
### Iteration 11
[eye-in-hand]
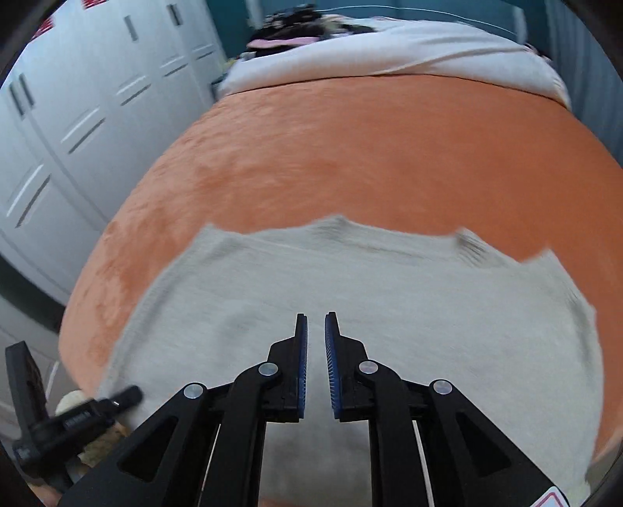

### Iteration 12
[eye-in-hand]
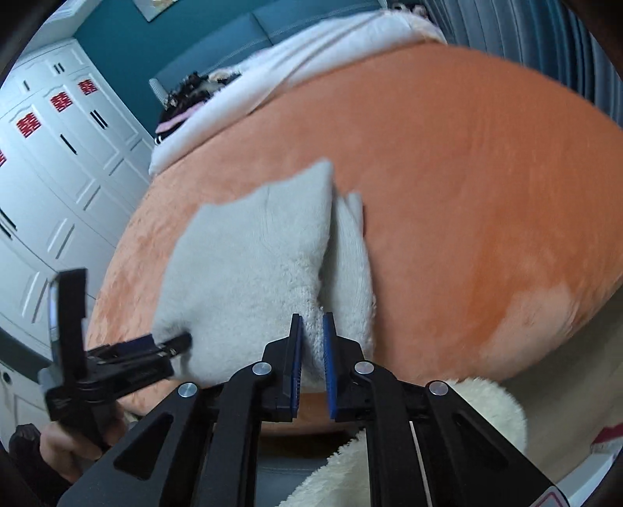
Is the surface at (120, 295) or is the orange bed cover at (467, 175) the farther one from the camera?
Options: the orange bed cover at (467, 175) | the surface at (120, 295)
the surface at (120, 295)
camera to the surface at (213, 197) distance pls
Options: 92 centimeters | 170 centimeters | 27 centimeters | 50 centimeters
50 centimeters
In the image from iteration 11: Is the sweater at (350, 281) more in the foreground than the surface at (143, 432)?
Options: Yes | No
No
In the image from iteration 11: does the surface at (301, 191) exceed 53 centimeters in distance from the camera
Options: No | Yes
No
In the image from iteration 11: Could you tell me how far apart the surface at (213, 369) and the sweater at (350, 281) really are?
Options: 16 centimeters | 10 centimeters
16 centimeters
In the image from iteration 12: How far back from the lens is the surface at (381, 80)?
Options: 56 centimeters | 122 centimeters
56 centimeters
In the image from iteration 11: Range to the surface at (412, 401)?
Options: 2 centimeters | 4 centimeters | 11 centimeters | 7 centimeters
7 centimeters
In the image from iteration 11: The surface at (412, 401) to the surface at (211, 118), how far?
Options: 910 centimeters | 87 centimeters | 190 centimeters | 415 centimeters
87 centimeters
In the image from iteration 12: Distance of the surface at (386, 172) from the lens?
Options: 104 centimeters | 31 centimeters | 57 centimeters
31 centimeters
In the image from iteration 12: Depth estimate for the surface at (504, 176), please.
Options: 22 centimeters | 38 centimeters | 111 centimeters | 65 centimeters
22 centimeters
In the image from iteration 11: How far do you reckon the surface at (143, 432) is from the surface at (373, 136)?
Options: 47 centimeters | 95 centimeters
47 centimeters
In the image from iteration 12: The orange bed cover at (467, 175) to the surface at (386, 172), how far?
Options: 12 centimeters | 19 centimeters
12 centimeters
